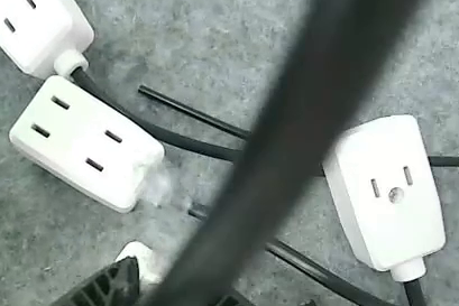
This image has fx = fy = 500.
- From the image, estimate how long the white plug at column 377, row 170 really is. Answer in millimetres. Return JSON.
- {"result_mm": 58}
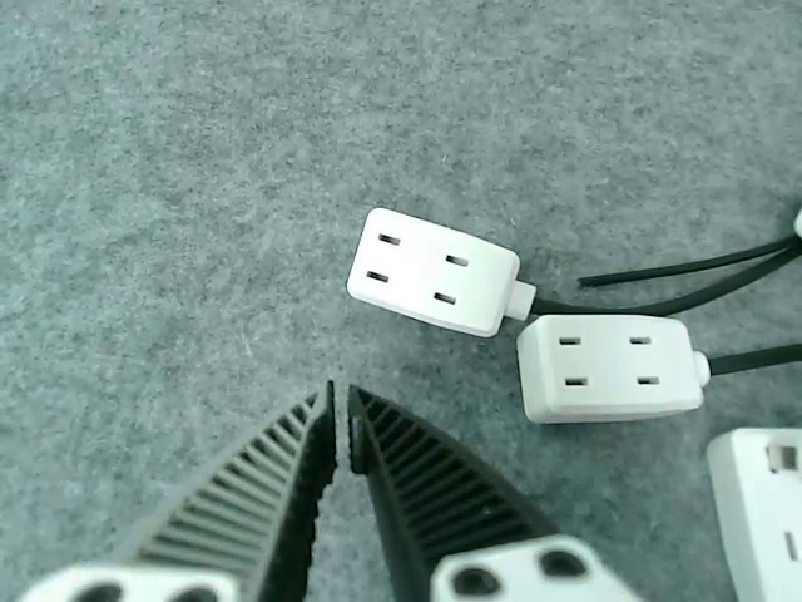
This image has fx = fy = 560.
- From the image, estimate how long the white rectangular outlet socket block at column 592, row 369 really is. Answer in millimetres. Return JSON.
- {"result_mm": 58}
